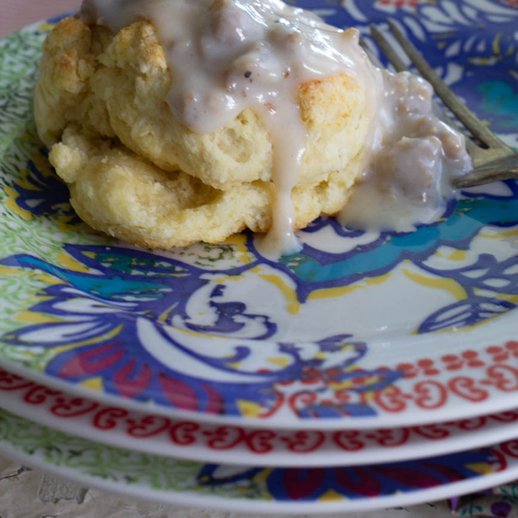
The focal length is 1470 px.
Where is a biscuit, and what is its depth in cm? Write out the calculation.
Location: (173, 157)
Edge pixels: (34, 109), (353, 181)
Size in the image = sqrt((353 - 34)**2 + (181 - 109)**2) = 327 px
Real size ~ 7.9 cm
Distance = focal length * real size / size in the image = 1470 * 7.9 / 327 = 35.5 cm
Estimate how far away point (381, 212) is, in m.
0.366
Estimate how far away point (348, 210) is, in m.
0.368
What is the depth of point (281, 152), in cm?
35.3
